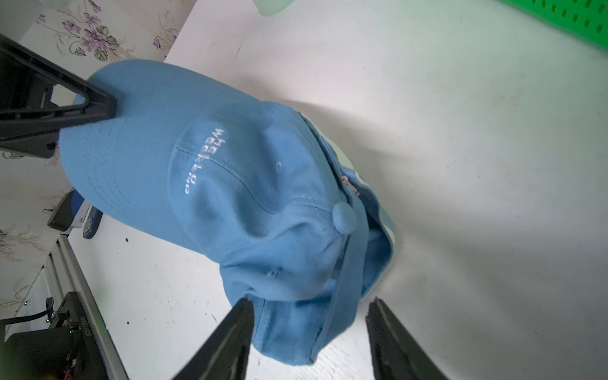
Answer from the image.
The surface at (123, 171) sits 6.3 in from the camera.
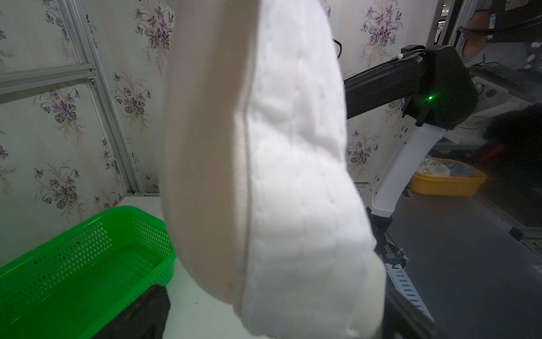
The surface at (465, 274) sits 19.9 in from the camera.
